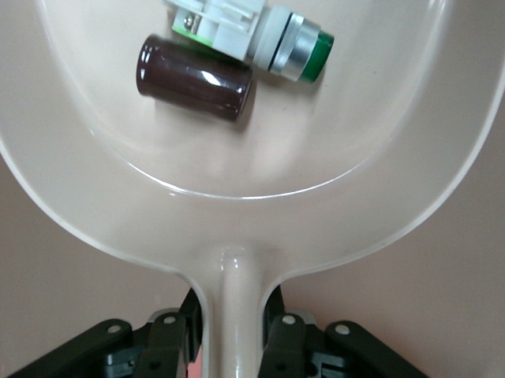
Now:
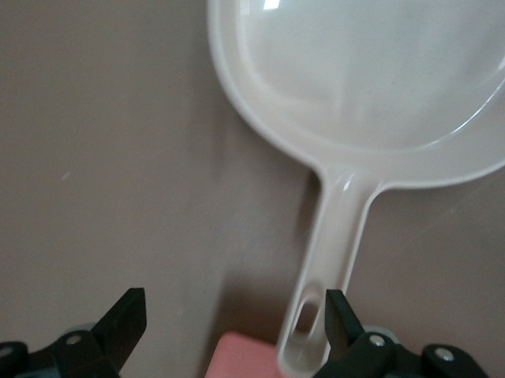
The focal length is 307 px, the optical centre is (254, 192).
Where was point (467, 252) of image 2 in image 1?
[412, 253]
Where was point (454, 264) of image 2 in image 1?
[400, 263]
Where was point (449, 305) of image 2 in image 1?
[394, 297]
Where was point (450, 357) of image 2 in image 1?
on the gripper
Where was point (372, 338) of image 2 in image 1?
on the gripper
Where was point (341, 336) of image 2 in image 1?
on the gripper
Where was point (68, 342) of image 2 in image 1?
on the gripper
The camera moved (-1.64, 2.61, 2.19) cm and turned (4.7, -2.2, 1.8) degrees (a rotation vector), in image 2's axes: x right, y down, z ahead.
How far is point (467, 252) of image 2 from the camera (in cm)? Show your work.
Same point in image 1: (412, 253)
Lens distortion: small
Corrected for the turn = (412, 253) rotated by (-4.7, 2.2, -1.8) degrees = (433, 276)
Parallax in x = 433 − 467 = -34 px
Pixels from centre = 433 − 254 = 179 px
Depth = (focal length × move right − pixels from centre × move ahead) ÷ parallax = (307 × (-1.64) − 179 × 2.19) ÷ (-34) = (-503.48 − 392.01) ÷ (-34) = -895.49 ÷ (-34) = 26.3 cm
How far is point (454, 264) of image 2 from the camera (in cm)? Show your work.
Same point in image 1: (400, 263)
Lens distortion: small
Corrected for the turn = (400, 263) rotated by (-4.7, 2.2, -1.8) degrees = (421, 287)
Parallax in x = 421 − 454 = -33 px
Pixels from centre = 421 − 254 = 167 px
Depth = (focal length × move right − pixels from centre × move ahead) ÷ parallax = (307 × (-1.64) − 167 × 2.19) ÷ (-33) = (-503.48 − 365.73) ÷ (-33) = -869.21 ÷ (-33) = 26.3 cm
